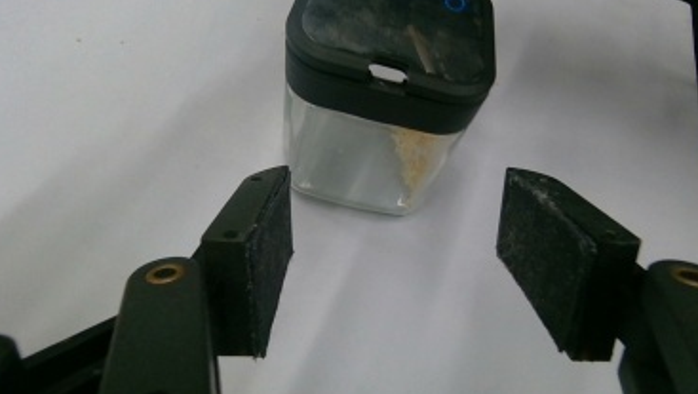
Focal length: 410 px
Q1. What depth would a depth sensor at the camera report for the spot at (231, 98)? Measure in meters.
A1. about 0.227 meters

Q2. What distance separates the spot at (204, 212) from the camera? Measure in meters.
A2. about 0.191 meters

Q3. How far apart are the spot at (204, 212) and the spot at (430, 334) in real space, point to point? Measure in meters.
A3. about 0.115 meters

Q4. Report the depth value at the spot at (394, 120). Measure in meters.
A4. about 0.147 meters

Q5. How far away does the spot at (430, 334) sit from the point where this was shot? Measure in meters.
A5. about 0.180 meters

